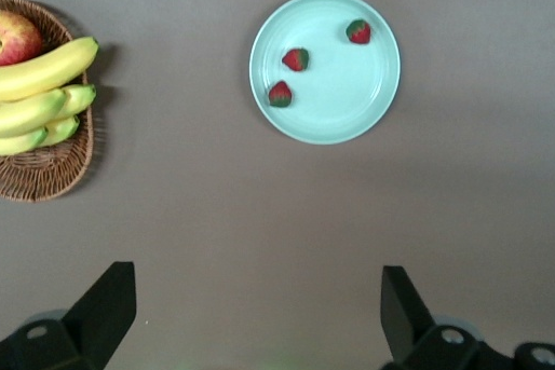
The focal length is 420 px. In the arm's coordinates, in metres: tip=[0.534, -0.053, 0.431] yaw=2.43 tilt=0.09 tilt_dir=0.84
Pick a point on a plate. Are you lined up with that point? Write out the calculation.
Plate: pixel (344, 90)
Spot straight below the gripper: (278, 124)
Error right in the picture ≈ 0.093 m
Error up in the picture ≈ 0.043 m
Picture right, in the arm's axes = (cos(yaw), sin(yaw)) = (cos(2.43), sin(2.43)) = (-0.757, 0.653)
Picture up, in the arm's axes = (-sin(yaw), cos(yaw)) = (-0.653, -0.757)
Move = error right × picture right + error up × picture up = 0.093 × (-0.757, 0.653) + 0.043 × (-0.653, -0.757) = (-0.098, 0.028) m
New position = tip + move = (0.534, -0.053) + (-0.098, 0.028) = (0.436, -0.025) m
Distance to move = √((-0.098)² + 0.028²) = 0.102 m
Lined up (within 0.02 m)? 0.102 ≥ 0.02, so no
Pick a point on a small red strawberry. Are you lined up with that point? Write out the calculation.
Small red strawberry: pixel (360, 29)
Spot straight below the gripper: (278, 124)
Error right in the picture ≈ 0.108 m
Error up in the picture ≈ 0.124 m
Picture right, in the arm's axes = (cos(yaw), sin(yaw)) = (cos(2.43), sin(2.43)) = (-0.757, 0.653)
Picture up, in the arm's axes = (-sin(yaw), cos(yaw)) = (-0.653, -0.757)
Move = error right × picture right + error up × picture up = 0.108 × (-0.757, 0.653) + 0.124 × (-0.653, -0.757) = (-0.163, -0.023) m
New position = tip + move = (0.534, -0.053) + (-0.163, -0.023) = (0.371, -0.076) m
Distance to move = √((-0.163)² + (-0.023)²) = 0.165 m
Lined up (within 0.02 m)? 0.165 ≥ 0.02, so no
